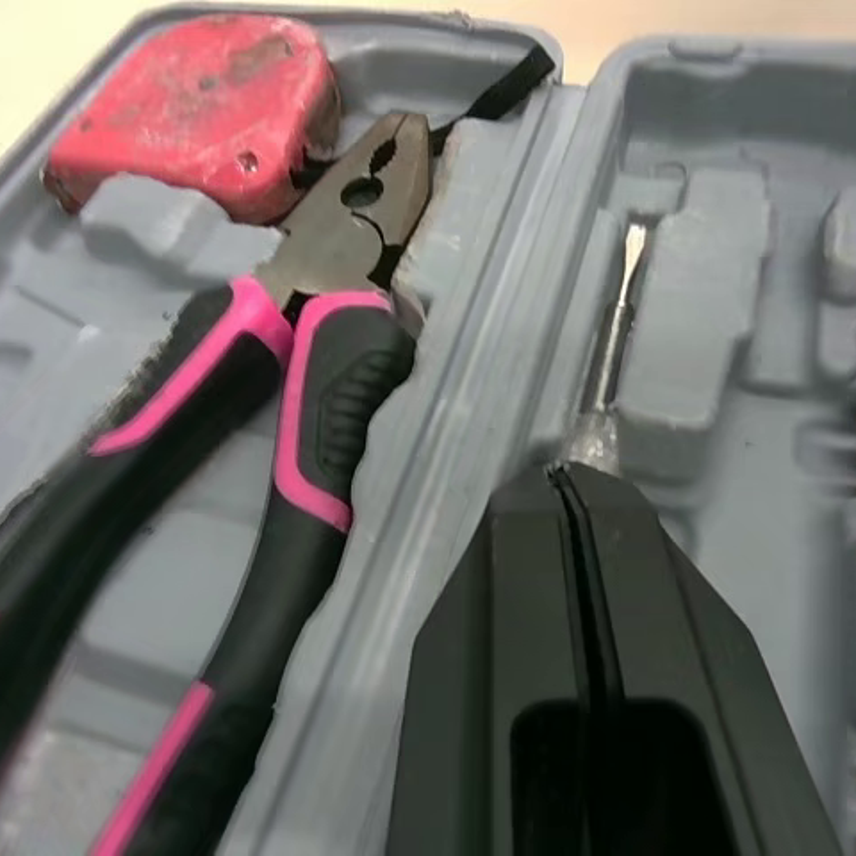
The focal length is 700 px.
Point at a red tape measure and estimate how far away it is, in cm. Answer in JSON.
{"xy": [184, 97], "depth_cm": 16.5}
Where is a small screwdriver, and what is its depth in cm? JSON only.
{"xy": [607, 357], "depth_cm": 12.4}
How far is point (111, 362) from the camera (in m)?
0.132
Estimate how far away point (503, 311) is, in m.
0.127
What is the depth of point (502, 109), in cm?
15.5
